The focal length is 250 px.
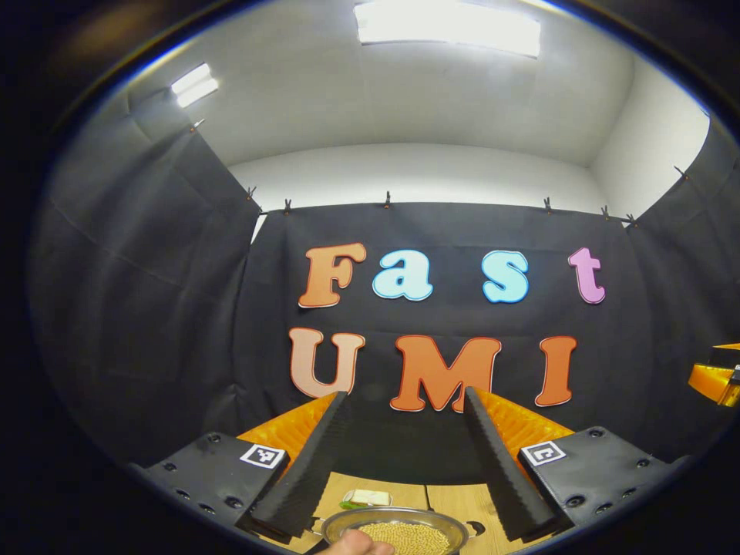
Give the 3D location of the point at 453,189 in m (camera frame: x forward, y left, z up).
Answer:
(1.871, -0.685, 0.853)

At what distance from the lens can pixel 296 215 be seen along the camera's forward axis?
4.312 feet

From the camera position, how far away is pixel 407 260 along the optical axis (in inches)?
38.83

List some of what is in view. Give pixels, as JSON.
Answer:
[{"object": "metal pot", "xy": [394, 529]}, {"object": "small pale packet", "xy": [367, 498]}]

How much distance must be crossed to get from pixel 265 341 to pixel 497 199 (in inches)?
77.69

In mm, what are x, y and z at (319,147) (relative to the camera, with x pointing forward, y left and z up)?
(2372, 609, 1636)

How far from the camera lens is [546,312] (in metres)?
0.73

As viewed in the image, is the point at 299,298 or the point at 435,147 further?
the point at 435,147

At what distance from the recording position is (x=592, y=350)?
0.59 m

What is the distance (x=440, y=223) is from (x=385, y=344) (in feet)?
2.12

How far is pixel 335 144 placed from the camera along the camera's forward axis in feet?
7.59

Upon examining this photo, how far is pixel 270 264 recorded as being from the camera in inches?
44.18

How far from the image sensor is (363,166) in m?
2.15

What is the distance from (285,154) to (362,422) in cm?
295.9

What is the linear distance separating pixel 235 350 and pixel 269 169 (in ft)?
7.65

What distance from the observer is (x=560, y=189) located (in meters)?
1.63

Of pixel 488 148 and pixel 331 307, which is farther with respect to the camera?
pixel 488 148

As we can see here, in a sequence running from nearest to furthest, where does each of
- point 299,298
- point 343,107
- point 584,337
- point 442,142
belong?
point 584,337
point 299,298
point 343,107
point 442,142
